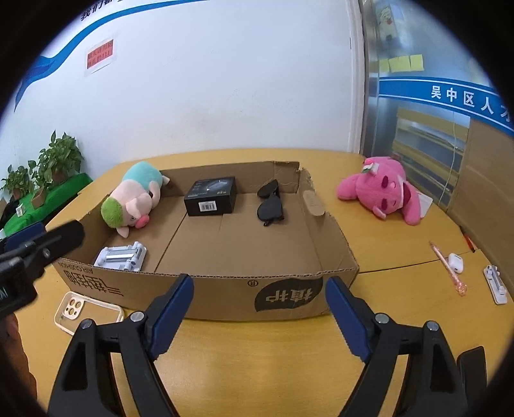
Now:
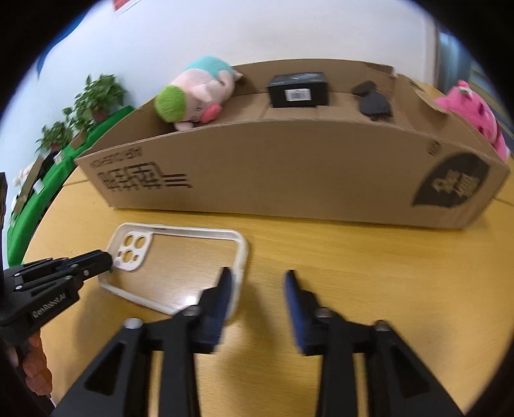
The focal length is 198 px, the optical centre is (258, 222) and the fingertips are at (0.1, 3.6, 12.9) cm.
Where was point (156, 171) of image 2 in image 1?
[102, 283]
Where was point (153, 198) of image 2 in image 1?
[101, 295]
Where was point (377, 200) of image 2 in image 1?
[228, 310]
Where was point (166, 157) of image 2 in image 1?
[108, 278]
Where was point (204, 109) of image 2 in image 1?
[137, 219]
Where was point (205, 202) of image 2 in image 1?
[130, 303]
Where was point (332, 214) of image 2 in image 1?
[207, 316]
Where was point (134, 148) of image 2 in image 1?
[88, 268]
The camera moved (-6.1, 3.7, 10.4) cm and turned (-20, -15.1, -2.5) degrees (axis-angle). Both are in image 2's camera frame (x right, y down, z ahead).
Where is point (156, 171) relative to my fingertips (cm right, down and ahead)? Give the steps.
Match in image 1: (102, 283)
Lens distortion: too large to triangulate
Estimated depth: about 14.3 cm
Right of the camera: about -8.4 cm
Down from the camera: about -4.2 cm
Offset = (right, down, depth) - fingertips = (-8.4, -4.2, 14.3) - (0.1, 3.6, 12.9) = (-8.5, -7.8, 1.4) cm
If I closed now, would that point be between the fingertips? no
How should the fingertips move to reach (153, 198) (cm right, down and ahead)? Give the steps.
Match in image 1: (101, 295)
Lens distortion: too large to triangulate
Estimated depth: about 17.5 cm
Right of the camera: about -10.4 cm
Down from the camera: about -2.4 cm
Offset = (right, down, depth) - fingertips = (-10.4, -2.4, 17.5) - (0.1, 3.6, 12.9) = (-10.5, -6.0, 4.6) cm
If I closed now, would that point be between the fingertips? no
